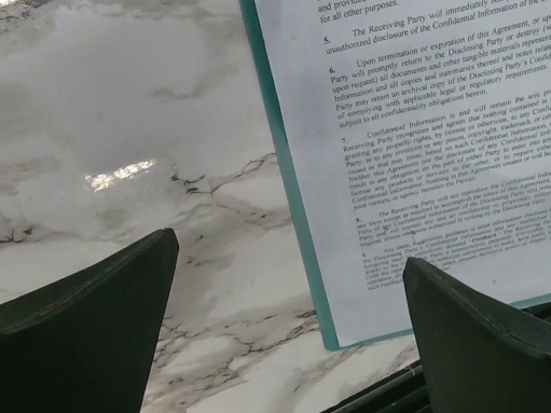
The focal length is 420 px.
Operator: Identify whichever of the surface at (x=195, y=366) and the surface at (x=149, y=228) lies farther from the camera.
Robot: The surface at (x=195, y=366), I'd say.
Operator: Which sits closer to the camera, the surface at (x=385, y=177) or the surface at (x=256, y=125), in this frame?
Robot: The surface at (x=256, y=125).
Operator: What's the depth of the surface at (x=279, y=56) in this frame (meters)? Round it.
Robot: Close to 0.18 m.
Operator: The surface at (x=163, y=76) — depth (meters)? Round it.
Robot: About 0.18 m.
